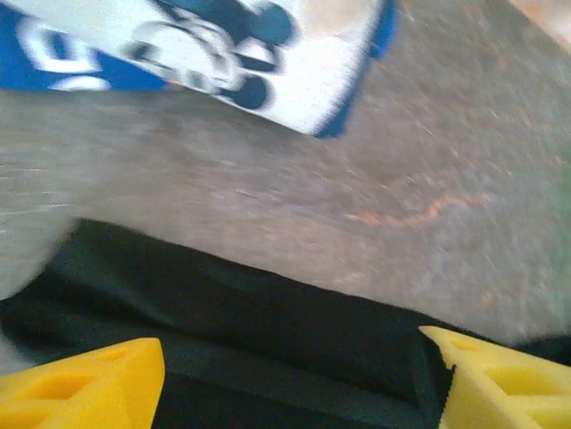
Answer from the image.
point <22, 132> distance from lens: 20.5 centimeters
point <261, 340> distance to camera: 25.4 centimeters
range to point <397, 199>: 31.8 centimeters
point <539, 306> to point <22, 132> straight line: 50.4 centimeters
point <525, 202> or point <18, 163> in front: point <18, 163>
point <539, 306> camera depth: 39.1 centimeters
